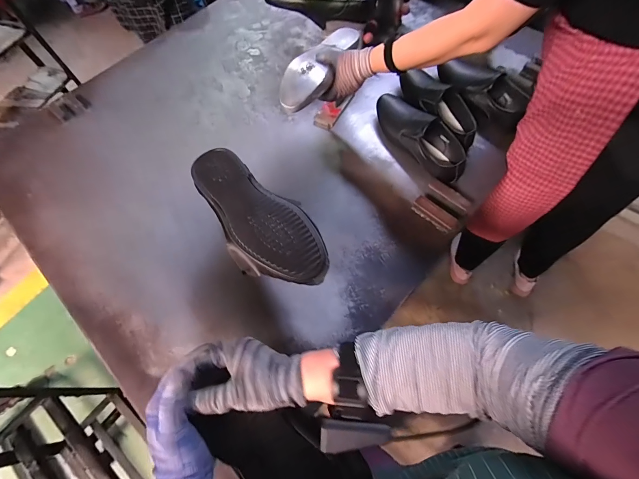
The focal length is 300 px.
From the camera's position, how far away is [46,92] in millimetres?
1545

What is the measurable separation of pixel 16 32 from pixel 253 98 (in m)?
1.442

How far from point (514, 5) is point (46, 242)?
3.509ft

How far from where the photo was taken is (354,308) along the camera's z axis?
622mm

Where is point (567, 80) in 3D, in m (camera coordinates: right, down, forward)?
(0.460, -0.295, 0.558)

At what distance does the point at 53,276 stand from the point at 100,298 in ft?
0.480

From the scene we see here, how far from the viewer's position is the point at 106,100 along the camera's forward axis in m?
0.939

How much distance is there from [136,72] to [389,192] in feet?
3.023

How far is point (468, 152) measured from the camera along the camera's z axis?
0.773 meters

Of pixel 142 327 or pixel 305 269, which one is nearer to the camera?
pixel 305 269

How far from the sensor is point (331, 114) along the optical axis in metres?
0.821

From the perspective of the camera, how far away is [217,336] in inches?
24.41

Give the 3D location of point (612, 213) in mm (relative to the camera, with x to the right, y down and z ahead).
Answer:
(840, -75, 864)

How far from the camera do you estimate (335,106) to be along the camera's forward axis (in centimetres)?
82.2

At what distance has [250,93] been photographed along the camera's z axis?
35.37 inches

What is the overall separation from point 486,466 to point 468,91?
2.704 feet

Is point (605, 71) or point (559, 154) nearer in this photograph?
point (605, 71)

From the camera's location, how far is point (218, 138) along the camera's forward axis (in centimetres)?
82.9

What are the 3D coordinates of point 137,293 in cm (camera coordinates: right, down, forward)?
(-40.4, 12.0, 67.0)

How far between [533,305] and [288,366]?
1.376 metres

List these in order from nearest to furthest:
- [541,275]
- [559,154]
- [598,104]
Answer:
1. [598,104]
2. [559,154]
3. [541,275]

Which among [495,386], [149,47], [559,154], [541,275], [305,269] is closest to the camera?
[495,386]

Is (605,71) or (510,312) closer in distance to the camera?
(605,71)
